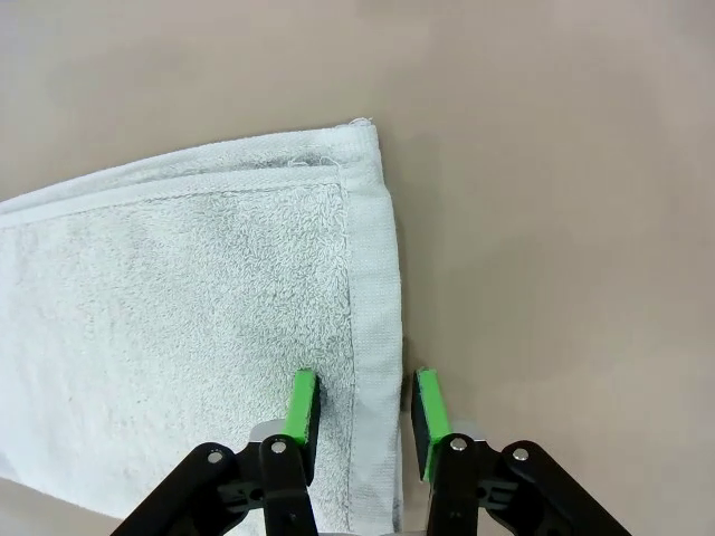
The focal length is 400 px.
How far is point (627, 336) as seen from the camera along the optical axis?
0.469 feet

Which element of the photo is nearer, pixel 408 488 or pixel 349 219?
pixel 349 219

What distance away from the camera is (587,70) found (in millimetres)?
125

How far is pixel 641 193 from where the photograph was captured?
13.1 centimetres

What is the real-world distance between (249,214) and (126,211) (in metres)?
0.057

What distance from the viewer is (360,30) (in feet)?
0.426

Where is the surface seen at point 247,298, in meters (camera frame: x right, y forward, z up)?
(-0.043, 0.151, -0.008)

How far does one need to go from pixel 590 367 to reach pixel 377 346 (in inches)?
3.56

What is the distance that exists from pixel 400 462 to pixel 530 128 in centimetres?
14.1

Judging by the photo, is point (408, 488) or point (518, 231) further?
point (408, 488)

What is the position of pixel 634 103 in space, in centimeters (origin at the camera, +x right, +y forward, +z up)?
(11.0, 12.5, 6.9)

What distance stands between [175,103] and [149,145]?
0.021m

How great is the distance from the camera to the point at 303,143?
0.139m

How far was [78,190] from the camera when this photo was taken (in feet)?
0.488

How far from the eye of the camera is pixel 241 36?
0.133 m

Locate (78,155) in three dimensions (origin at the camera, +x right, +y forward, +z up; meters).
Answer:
(-0.127, 0.147, 0.055)

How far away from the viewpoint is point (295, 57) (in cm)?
13.4

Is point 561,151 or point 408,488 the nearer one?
point 561,151

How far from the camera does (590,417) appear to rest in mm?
151

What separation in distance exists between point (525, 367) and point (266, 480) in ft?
0.357

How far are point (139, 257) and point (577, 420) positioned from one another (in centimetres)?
20.0
